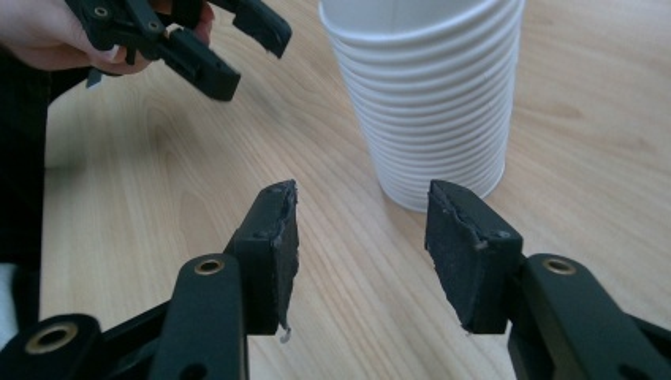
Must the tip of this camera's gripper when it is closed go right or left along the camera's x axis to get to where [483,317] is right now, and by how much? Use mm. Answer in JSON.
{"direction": "right", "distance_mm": 24}

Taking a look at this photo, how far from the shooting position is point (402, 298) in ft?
0.550

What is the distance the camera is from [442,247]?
0.090 meters

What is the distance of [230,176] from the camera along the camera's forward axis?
25.7 cm

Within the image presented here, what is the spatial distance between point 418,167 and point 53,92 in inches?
19.84

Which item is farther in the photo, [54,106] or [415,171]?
[54,106]

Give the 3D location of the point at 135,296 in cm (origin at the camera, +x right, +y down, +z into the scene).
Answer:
(-12.9, 6.9, 22.1)

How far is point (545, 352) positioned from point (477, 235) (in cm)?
2.4

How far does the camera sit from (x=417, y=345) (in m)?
0.154

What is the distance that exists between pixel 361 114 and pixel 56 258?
0.271 metres

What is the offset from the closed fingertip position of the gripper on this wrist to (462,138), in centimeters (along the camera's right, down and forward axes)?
(4.4, -2.8, 2.9)

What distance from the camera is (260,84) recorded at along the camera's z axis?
317 mm

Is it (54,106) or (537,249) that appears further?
(54,106)

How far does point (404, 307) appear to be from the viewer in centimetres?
16.5

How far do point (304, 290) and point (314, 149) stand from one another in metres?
0.103

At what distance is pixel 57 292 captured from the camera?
246 millimetres

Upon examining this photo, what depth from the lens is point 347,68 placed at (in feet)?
0.443

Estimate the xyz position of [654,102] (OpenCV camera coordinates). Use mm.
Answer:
(173, -47, 186)

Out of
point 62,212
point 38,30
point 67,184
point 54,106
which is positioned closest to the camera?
point 38,30

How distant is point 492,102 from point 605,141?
9.5 cm

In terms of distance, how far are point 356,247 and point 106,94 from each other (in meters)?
0.386

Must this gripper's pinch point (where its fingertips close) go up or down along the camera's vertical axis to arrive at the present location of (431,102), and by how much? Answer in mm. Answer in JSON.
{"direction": "up", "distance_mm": 38}

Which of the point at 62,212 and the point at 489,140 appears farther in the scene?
the point at 62,212

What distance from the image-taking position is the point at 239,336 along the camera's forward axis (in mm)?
53

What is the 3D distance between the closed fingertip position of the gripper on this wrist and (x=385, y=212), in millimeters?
88

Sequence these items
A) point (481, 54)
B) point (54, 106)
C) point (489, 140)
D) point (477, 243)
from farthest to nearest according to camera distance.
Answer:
point (54, 106) → point (489, 140) → point (481, 54) → point (477, 243)

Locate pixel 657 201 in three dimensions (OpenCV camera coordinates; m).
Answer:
(0.148, 0.006, 0.157)
